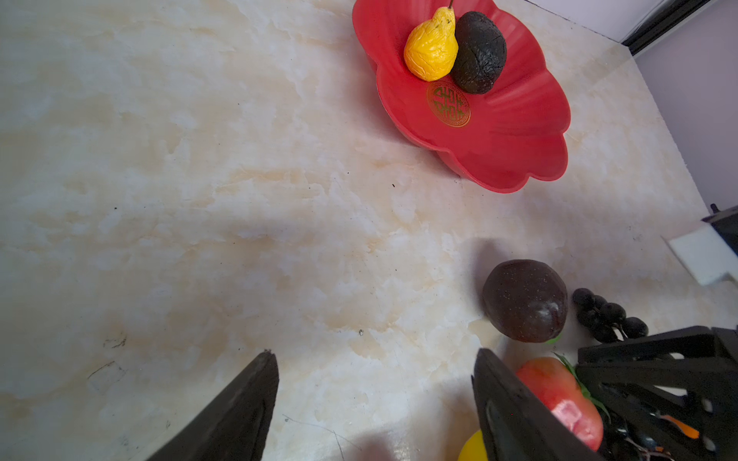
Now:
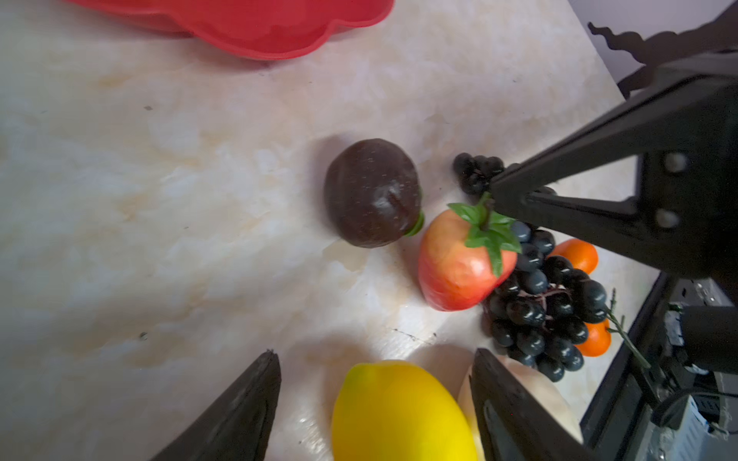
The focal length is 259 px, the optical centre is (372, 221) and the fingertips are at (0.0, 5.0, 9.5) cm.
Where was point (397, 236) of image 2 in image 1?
[542, 340]
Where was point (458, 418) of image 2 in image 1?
out of view
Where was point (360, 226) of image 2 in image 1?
[522, 322]
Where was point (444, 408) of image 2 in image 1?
out of view
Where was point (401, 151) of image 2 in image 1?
[561, 280]
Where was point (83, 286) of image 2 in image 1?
[341, 284]
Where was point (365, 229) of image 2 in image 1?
[524, 326]
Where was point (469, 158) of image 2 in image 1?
[591, 295]
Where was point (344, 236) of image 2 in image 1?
[495, 321]
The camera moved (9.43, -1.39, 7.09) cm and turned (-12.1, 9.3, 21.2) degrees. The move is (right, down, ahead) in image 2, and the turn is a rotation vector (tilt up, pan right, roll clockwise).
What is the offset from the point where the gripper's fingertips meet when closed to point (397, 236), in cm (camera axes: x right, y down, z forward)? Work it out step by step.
In image 1: (542, 340)
Lens distortion: small
Without the rotation = (542, 340) rotated by (12.1, -9.3, -21.2) degrees = (499, 221)
Disparity in x = 499 - 397 = 102 px
Pixels from centre = 499 - 372 = 127 px
Depth = (focal length * move right - pixels from centre * move ahead) / disparity = (259 * 9.43 - 127 * 7.09) / 102 = (2442.37 - 900.43) / 102 = 1541.94 / 102 = 15.1 cm
Right of the camera = (x - centre x) * depth / focal length = (397 - 372) * 15.1 / 259 = 1.5 cm
Down from the camera = (y - centre y) * depth / focal length = (236 - 221) * 15.1 / 259 = 0.9 cm
From the fingertips = (right, down, depth) - fingertips = (1.5, 0.9, 15.1) - (0.0, 5.0, 9.5) = (1.5, -4.1, 5.6) cm
Would the fingertips close on that exact spot? no
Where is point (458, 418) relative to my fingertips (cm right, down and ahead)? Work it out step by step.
In image 1: out of view, so can't triangulate
Depth by eye ~ 12.2 cm
Right of the camera ~ 4.1 cm
Down from the camera ~ 8.7 cm
From the fingertips = (right, down, depth) - fingertips = (4.1, 8.7, 12.2) - (0.0, 5.0, 9.5) = (4.1, 3.7, 2.7) cm
Would the fingertips close on that exact spot? no
